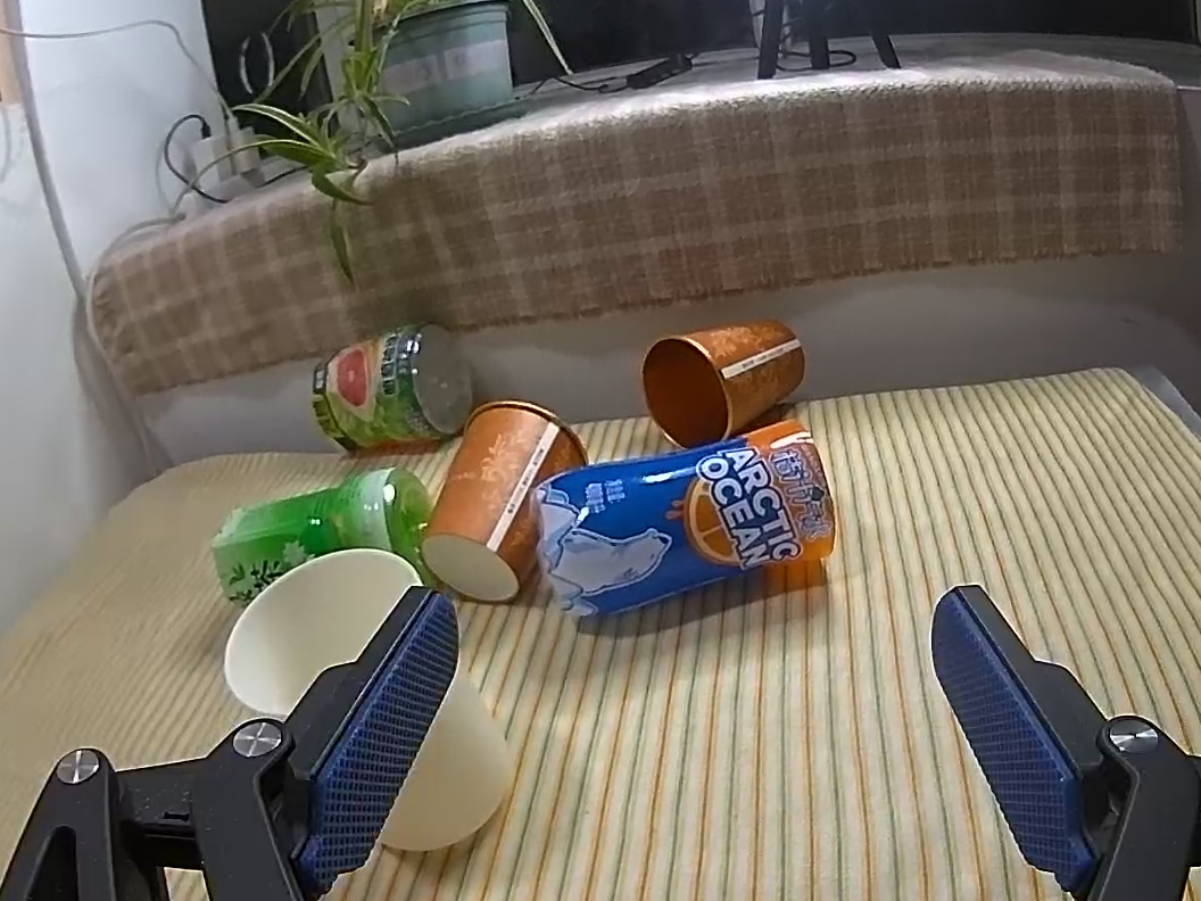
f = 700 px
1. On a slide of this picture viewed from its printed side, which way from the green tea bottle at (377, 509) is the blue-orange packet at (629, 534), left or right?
Right.
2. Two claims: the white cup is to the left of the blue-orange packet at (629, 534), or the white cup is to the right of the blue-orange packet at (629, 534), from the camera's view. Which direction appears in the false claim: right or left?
Right.
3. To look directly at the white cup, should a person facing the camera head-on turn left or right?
Right.
